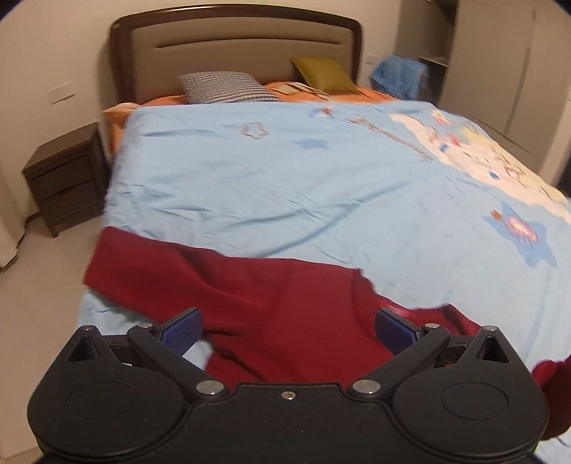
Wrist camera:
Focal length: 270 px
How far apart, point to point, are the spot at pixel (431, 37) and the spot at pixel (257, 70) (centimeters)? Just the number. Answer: 232.8
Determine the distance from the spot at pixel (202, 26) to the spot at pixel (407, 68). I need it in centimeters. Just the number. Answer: 188.5
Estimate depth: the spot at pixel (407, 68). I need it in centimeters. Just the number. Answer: 194.9
